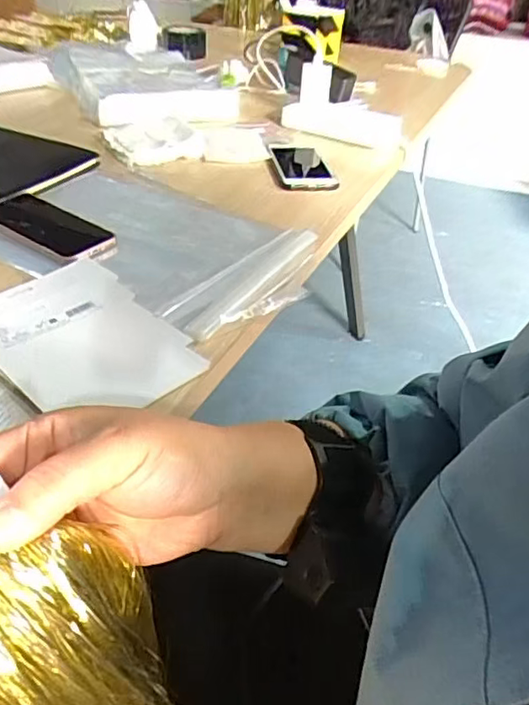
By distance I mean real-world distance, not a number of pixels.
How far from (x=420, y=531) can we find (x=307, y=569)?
0.066 m

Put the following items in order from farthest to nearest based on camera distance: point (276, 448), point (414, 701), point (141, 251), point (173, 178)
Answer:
point (173, 178)
point (141, 251)
point (276, 448)
point (414, 701)

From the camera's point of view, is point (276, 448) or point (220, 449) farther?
point (276, 448)

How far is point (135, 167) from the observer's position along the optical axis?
0.849 m

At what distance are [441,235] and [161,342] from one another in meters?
2.220

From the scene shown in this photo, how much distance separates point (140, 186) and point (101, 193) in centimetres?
6.4

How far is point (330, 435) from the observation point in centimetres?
31.8

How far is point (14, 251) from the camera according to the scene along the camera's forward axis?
24.64 inches

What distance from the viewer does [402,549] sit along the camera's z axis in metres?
0.224

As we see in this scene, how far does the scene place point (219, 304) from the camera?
1.805 ft

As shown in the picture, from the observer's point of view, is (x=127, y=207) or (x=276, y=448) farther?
(x=127, y=207)

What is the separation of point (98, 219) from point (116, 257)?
7.5cm

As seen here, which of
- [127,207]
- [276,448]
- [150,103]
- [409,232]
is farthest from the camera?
[409,232]

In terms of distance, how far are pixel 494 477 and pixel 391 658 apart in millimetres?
72

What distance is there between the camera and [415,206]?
2594mm

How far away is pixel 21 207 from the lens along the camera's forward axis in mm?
677

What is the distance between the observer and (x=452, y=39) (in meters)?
2.139

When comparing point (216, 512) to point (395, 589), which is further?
point (216, 512)

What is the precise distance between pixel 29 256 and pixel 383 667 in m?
0.556

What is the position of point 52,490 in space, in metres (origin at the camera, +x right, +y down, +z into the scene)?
(-0.078, 0.051, 0.206)

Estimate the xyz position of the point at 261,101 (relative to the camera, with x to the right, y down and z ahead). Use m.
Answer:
(-0.007, -0.471, 1.139)

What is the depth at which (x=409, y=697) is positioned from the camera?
0.580 feet

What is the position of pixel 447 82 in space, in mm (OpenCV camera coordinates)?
(398, -583, 1331)
